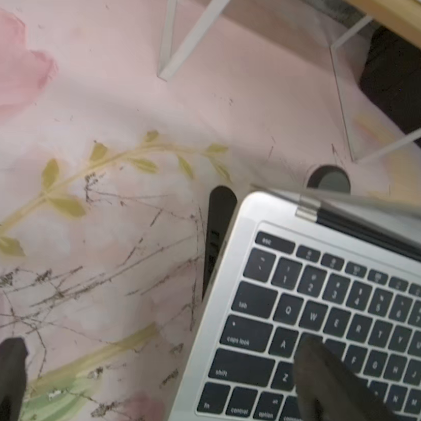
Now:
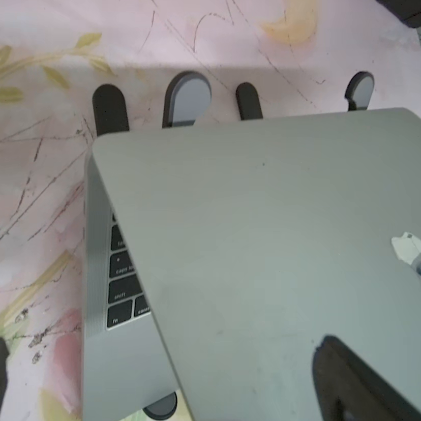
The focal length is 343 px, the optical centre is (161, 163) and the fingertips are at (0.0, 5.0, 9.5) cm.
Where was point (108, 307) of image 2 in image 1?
[206, 382]
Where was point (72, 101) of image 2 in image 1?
[193, 189]
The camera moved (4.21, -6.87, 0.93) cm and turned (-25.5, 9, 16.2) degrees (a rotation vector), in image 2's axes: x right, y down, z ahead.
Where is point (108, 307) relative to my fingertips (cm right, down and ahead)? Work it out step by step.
Match in image 1: (206, 382)
Lens distortion: small
Corrected for the turn = (206, 382) rotated by (25.5, -9, -16.2) degrees = (179, 195)
Shift in y = 195 - 307 = -112 px
Pixels from centre = 195 - 163 = 32 px
Depth = (focal length · move down - pixels from centre · move ahead) / shift = (343 · (-6.87) - 32 · 0.93) / (-112) = (-2356.41 - 29.76) / (-112) = -2386.17 / (-112) = 21.3 cm
Right of the camera ≈ -3.3 cm
Down from the camera ≈ 8.4 cm
From the fingertips = (right, down, depth) - fingertips = (-3.3, 8.4, 21.3) - (0.0, 5.0, 9.5) = (-3.3, 3.4, 11.8) cm
Between the fingers? no
